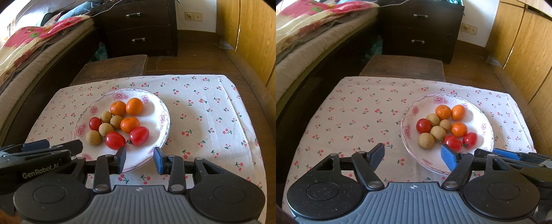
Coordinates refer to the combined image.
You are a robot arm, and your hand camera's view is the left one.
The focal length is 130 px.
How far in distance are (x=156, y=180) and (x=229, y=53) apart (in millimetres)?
1075

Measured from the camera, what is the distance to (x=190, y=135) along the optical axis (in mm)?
214

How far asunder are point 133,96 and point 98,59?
27.14 inches

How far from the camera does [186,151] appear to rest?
7.84 inches

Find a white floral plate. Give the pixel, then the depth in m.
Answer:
(160, 110), 0.228 m

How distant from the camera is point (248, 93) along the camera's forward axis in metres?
0.541

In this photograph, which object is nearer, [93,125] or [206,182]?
[206,182]

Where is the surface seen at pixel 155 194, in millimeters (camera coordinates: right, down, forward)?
(8, 35, 54)

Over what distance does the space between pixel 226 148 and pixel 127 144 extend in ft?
0.572

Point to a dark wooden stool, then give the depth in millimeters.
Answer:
[112, 69], 411 millimeters

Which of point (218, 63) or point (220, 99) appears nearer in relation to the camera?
point (220, 99)

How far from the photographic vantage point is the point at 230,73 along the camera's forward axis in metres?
0.662

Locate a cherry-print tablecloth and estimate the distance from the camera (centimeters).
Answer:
(207,110), 23.7 centimeters

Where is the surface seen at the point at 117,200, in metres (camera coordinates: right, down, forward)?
(-0.009, 0.035, 0.049)

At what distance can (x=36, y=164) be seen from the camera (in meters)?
0.065

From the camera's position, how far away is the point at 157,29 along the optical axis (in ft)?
2.247

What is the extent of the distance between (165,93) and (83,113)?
0.611 feet

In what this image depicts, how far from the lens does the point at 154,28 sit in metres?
0.681

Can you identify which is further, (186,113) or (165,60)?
(165,60)

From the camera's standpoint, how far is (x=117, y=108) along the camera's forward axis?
24.5 centimetres
